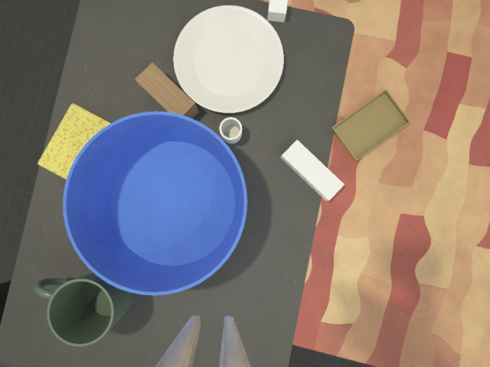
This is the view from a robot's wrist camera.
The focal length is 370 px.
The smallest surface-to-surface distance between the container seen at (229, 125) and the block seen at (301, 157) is 6.8 cm.
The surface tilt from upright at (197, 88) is 64 degrees.
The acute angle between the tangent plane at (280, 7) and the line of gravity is 90 degrees.
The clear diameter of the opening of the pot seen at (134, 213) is 21.5 cm.
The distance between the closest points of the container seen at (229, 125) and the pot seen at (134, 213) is 1.7 cm.
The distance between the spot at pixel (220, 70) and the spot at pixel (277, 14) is 12.1 cm.
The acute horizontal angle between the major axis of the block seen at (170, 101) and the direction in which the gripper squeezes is 44 degrees.
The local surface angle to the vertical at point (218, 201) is 90 degrees.
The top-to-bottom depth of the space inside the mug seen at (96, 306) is 9.9 cm.
